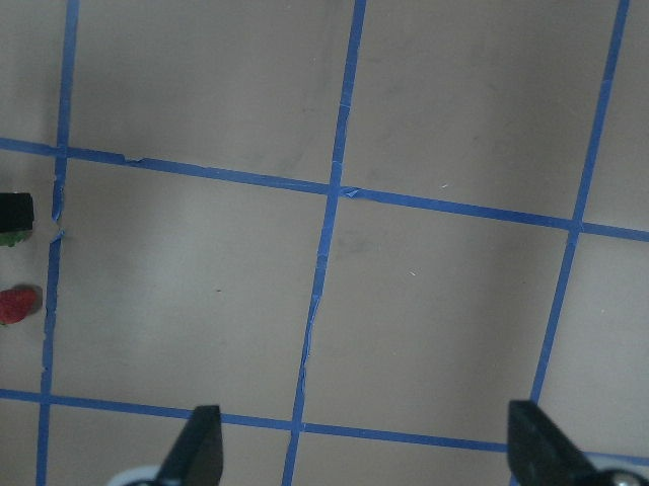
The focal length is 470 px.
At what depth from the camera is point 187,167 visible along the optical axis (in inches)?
16.68

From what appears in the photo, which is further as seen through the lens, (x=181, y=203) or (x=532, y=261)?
(x=532, y=261)

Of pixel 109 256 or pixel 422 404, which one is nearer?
pixel 109 256

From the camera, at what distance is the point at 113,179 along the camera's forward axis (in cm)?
42.1

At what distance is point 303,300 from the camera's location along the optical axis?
45.1 cm

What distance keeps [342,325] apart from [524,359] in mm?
190

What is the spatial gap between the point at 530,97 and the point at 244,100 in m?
0.260

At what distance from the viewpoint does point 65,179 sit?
41.8 centimetres

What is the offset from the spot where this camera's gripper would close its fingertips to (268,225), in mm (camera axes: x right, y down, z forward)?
(-66, -76, 276)

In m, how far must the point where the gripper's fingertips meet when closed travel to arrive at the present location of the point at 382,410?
0.337

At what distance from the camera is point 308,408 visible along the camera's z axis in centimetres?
47.1

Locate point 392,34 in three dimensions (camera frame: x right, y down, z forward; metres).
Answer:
(0.059, -0.185, 0.414)

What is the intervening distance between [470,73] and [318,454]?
39.7 cm

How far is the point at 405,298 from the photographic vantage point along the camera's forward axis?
457 mm

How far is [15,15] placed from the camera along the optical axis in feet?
1.290

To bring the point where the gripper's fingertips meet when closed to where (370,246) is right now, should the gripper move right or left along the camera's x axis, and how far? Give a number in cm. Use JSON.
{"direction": "right", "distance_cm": 3.0}

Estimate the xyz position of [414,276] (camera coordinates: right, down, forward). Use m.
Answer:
(0.085, 0.031, 0.454)

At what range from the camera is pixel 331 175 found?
17.02 inches

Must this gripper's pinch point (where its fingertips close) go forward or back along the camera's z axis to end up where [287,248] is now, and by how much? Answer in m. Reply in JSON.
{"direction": "forward", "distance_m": 0.281}

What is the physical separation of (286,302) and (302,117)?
0.565 ft

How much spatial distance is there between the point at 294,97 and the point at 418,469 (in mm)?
392

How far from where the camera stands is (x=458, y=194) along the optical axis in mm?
443

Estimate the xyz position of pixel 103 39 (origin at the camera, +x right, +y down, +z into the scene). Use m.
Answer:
(-0.189, -0.175, 0.401)

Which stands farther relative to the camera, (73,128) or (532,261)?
(532,261)

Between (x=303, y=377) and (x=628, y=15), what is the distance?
0.451 metres
